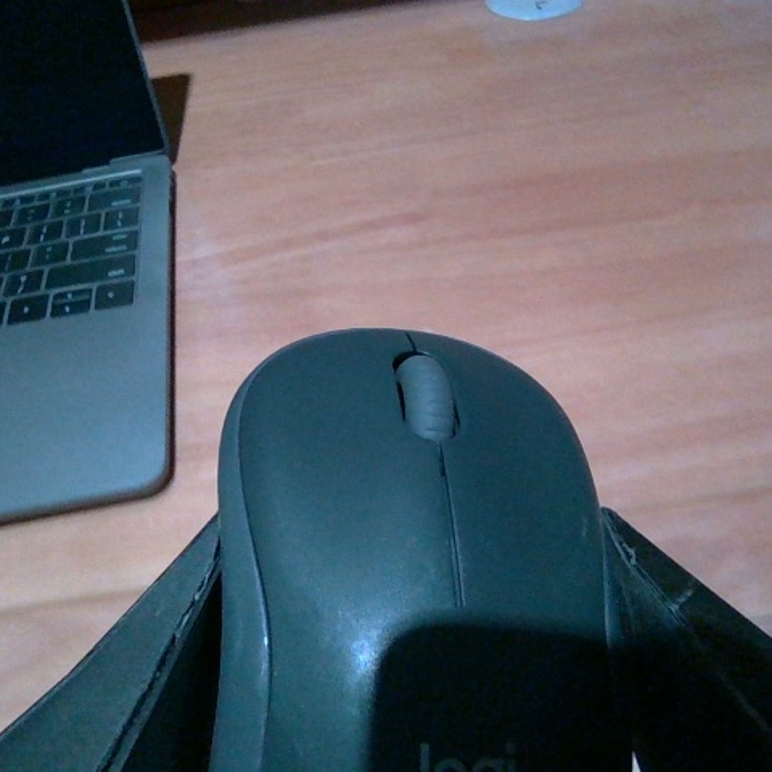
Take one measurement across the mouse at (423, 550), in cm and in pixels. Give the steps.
Real span ≈ 5.1 cm
Endpoints: (221, 550), (602, 550)
Apparent span = 602 - 221 = 381 px
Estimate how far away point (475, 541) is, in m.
0.079
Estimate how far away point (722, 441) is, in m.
0.239
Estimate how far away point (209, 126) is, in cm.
40.6
